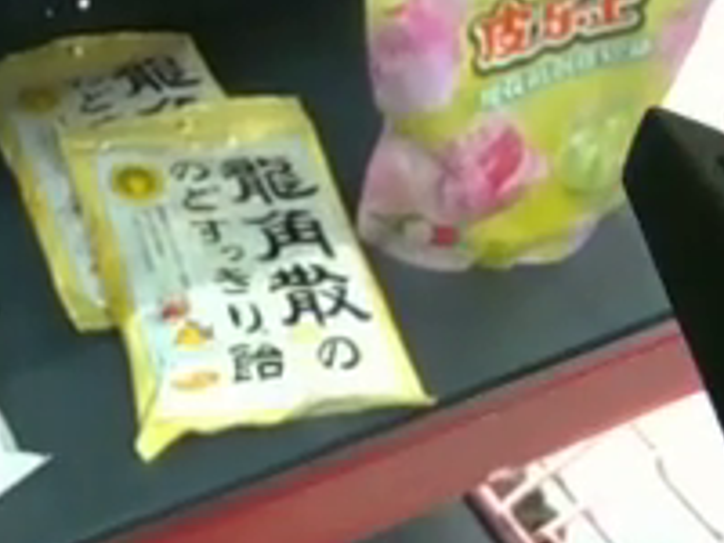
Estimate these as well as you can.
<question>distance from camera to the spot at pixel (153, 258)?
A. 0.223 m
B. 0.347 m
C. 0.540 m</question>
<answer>C</answer>
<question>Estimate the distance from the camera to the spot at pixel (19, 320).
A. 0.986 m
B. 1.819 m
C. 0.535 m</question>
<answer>C</answer>
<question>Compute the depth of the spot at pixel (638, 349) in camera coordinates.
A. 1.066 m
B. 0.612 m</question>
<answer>B</answer>
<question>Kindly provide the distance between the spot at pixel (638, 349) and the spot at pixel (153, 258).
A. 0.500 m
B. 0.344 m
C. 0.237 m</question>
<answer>C</answer>
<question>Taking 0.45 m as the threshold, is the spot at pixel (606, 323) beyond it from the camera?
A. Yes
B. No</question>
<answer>A</answer>
